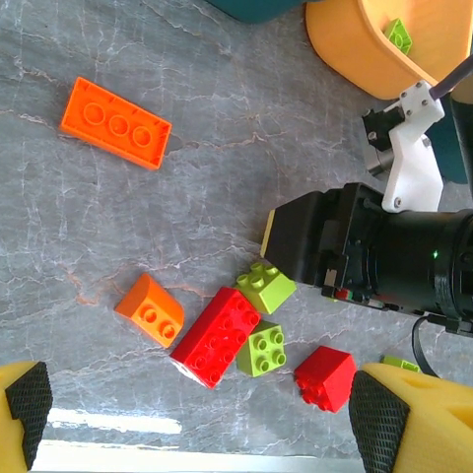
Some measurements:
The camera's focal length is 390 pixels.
If I put my fingers on the right side of the square green brick seen at column 262, row 354, from the camera's view, are they between the square green brick seen at column 262, row 354 and the orange oblong brick seen at column 98, row 117?
No.
Exchanging the red lego seen at column 210, row 347 with the orange oblong brick seen at column 98, row 117, does the orange oblong brick seen at column 98, row 117 travel toward the image's right or left side?
Right.
If this image loads line by line from the bottom up, which of the orange oblong brick seen at column 98, row 117 or the square green brick seen at column 262, row 354 appears on screen first?
The square green brick.
